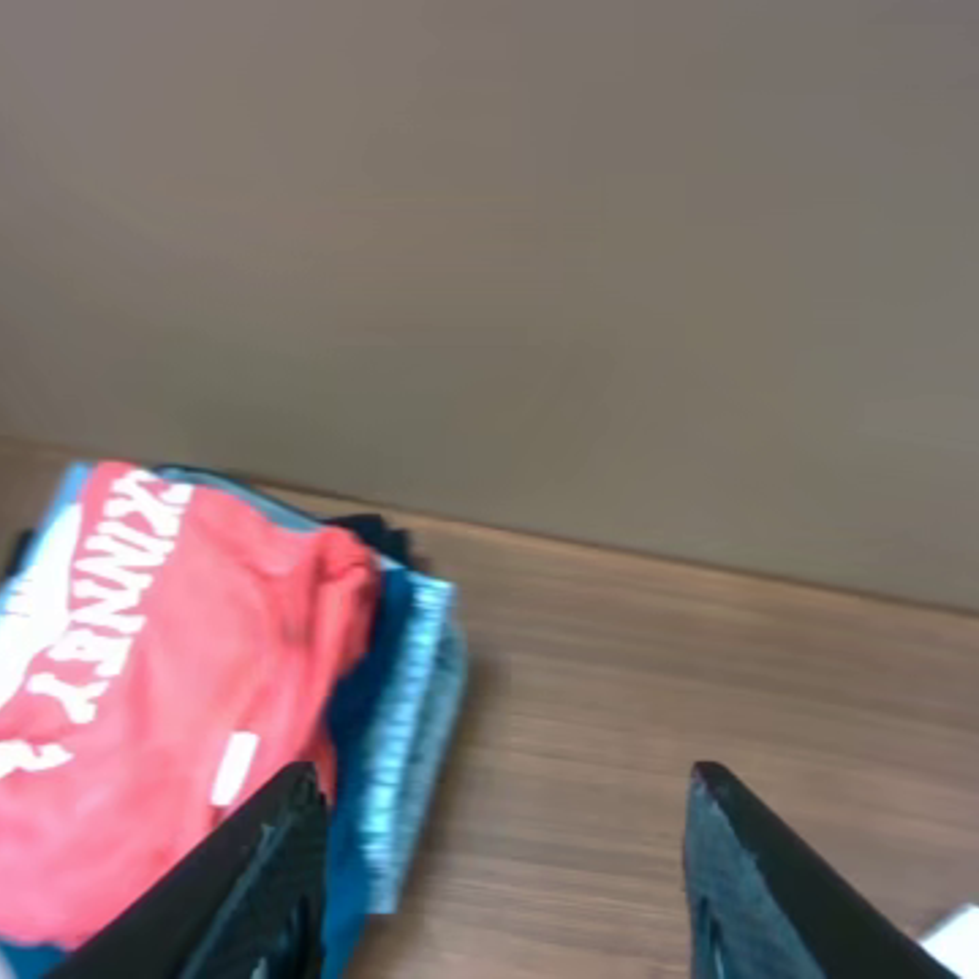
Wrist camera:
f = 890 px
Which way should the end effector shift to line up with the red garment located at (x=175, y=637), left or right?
In the photo, the red garment located at (x=175, y=637) is found to the left of the gripper.
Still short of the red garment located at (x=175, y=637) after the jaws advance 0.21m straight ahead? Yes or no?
yes
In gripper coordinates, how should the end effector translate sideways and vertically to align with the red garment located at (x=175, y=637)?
To center the red garment located at (x=175, y=637) on the tool axis, the gripper moves 0.174m left and 0.196m down.
